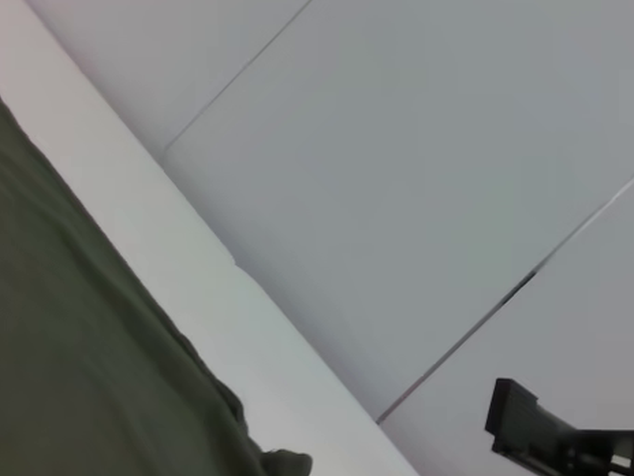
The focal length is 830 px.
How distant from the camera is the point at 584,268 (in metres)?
0.773

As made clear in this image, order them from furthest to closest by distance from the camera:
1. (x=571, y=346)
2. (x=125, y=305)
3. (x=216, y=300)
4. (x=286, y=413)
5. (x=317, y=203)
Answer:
(x=317, y=203), (x=571, y=346), (x=216, y=300), (x=286, y=413), (x=125, y=305)

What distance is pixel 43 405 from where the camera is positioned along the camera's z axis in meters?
0.320

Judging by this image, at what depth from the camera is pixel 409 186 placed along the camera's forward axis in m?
0.848

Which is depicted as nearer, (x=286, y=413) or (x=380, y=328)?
(x=286, y=413)

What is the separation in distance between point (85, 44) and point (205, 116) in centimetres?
19.7

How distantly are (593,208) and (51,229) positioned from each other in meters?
0.514

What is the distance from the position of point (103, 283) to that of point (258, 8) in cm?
57.0

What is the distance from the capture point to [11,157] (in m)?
0.503

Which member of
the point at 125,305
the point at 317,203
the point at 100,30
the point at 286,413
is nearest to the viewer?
the point at 125,305

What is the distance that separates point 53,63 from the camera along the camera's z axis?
2.900ft

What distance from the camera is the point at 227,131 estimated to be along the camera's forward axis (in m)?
0.935

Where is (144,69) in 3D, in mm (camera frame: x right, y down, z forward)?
(-204, -200, 988)

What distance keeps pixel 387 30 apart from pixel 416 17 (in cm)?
3.3

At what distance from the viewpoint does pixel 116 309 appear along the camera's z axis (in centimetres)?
45.2

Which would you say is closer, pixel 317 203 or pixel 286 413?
pixel 286 413

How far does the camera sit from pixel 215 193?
3.029ft

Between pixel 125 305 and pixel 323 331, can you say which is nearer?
pixel 125 305

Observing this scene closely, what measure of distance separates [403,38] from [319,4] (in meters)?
0.110

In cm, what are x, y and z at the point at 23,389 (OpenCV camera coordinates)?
(-11.1, 5.7, 32.0)

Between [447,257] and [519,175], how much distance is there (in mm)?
107

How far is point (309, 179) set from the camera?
88.8cm

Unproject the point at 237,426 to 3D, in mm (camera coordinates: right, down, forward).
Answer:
(-41, 97, 430)
